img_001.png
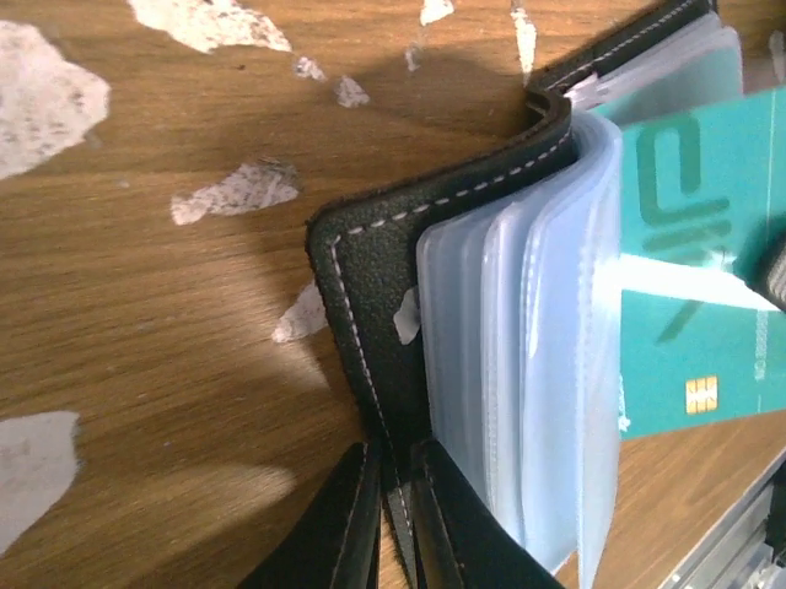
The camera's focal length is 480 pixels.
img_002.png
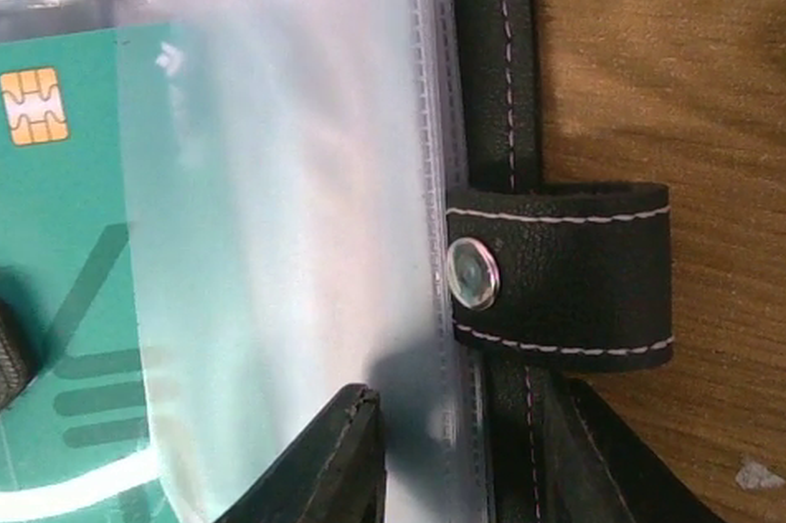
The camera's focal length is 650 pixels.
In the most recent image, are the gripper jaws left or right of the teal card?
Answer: Right.
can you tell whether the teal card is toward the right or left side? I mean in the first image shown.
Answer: Right.
